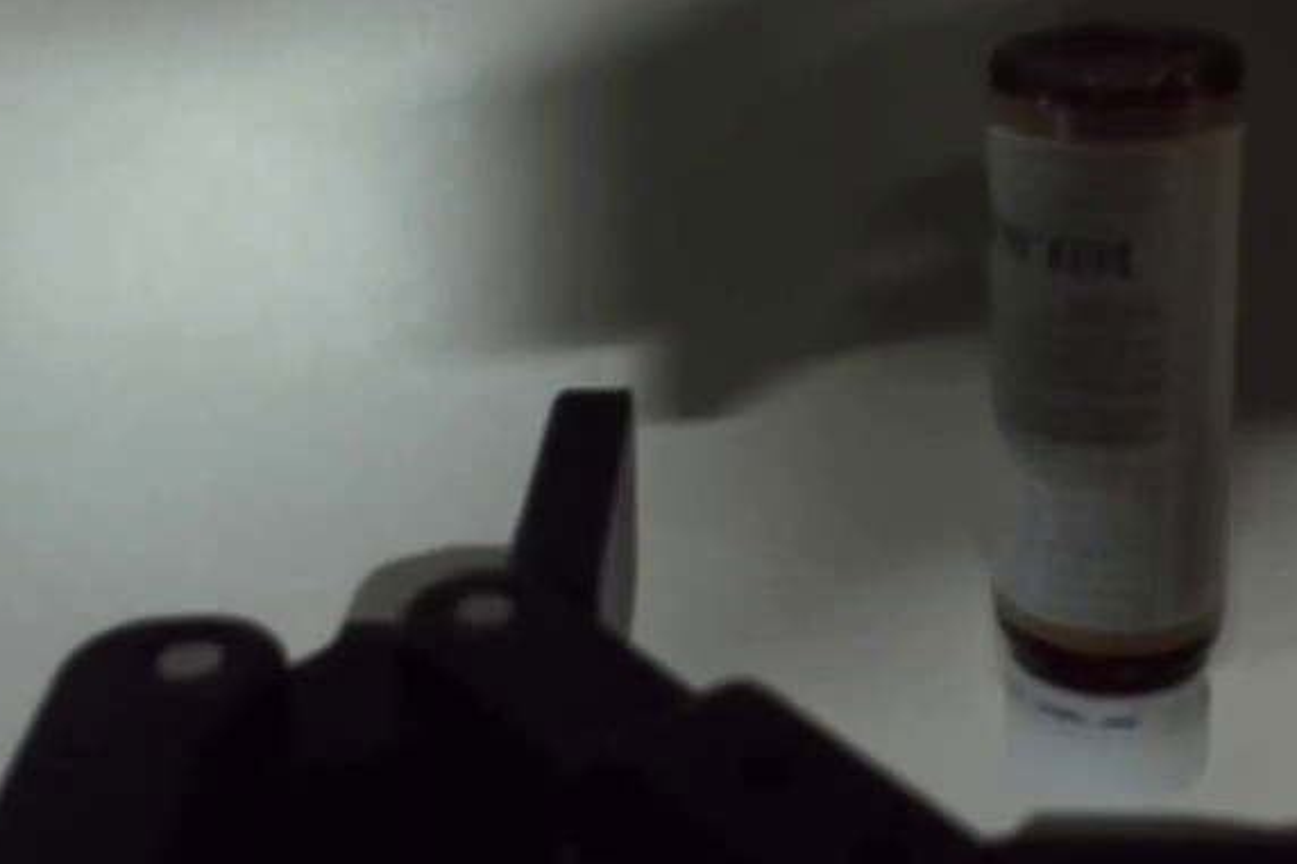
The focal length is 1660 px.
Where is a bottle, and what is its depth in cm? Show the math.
Position in the image: (1116, 384)
Endpoints: (1111, 716), (1117, 25)
Apparent size = sqrt((1117 - 1111)**2 + (716 - 25)**2) = 691 px
Actual size ~ 6.9 cm
Distance from the camera = focal length * actual size / apparent size = 1660 * 6.9 / 691 = 16.6 cm
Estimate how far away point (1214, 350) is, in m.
0.16
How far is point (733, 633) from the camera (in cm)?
18.8
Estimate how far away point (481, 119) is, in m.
0.17
